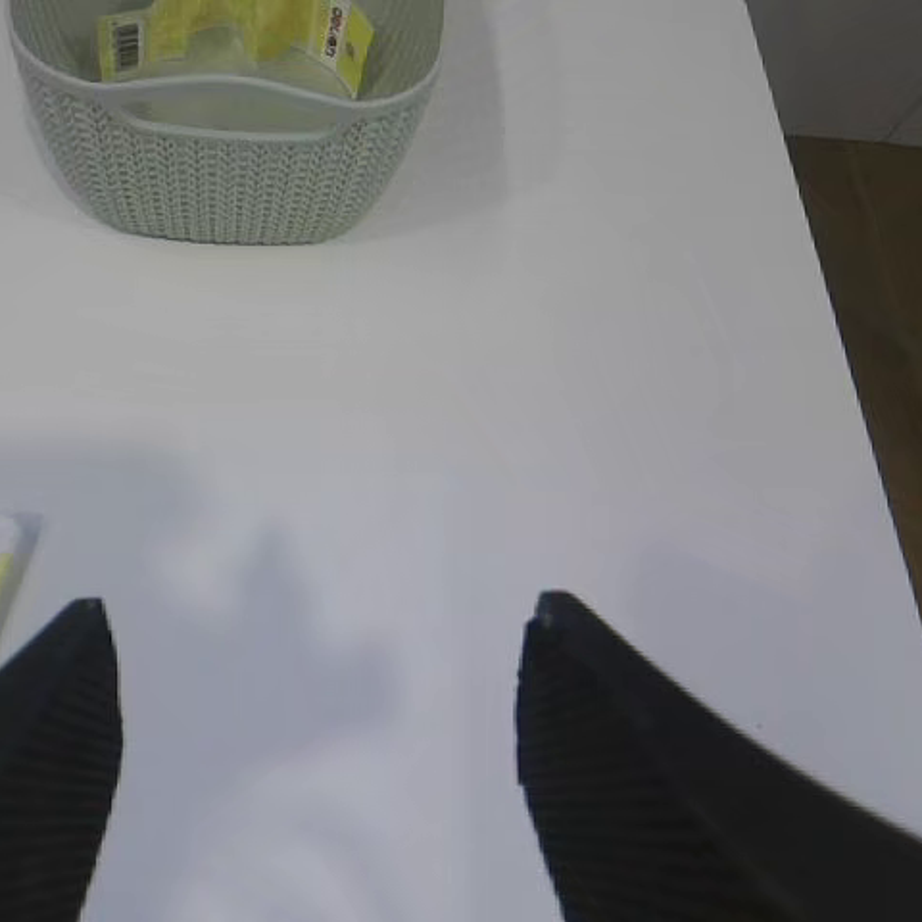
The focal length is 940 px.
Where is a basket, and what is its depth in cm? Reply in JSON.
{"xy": [156, 177], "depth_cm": 33.8}
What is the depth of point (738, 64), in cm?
47.0
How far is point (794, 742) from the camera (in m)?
0.32
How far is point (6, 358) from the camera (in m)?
0.35
